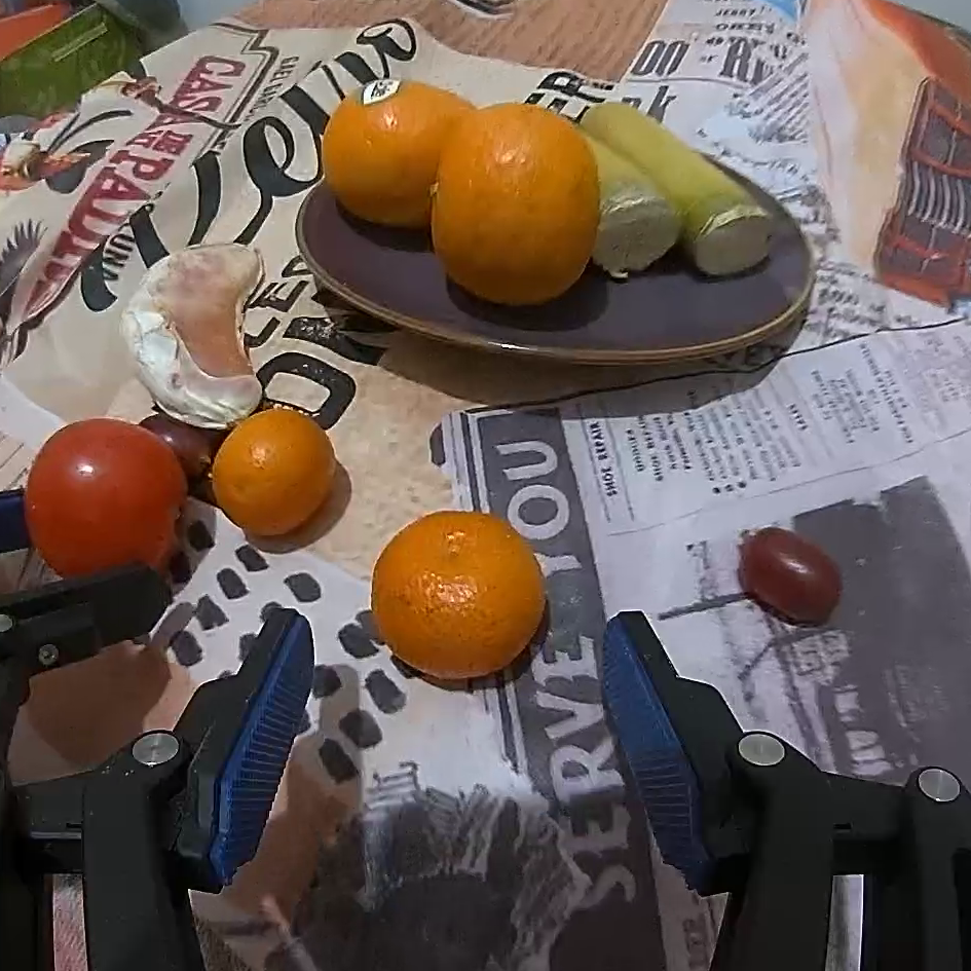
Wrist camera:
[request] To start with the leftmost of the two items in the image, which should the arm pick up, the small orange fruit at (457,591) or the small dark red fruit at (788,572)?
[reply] The small orange fruit.
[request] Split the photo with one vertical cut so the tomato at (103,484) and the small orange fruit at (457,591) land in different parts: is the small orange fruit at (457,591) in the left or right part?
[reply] Right.
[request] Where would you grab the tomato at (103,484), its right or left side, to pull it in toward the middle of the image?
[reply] Right.
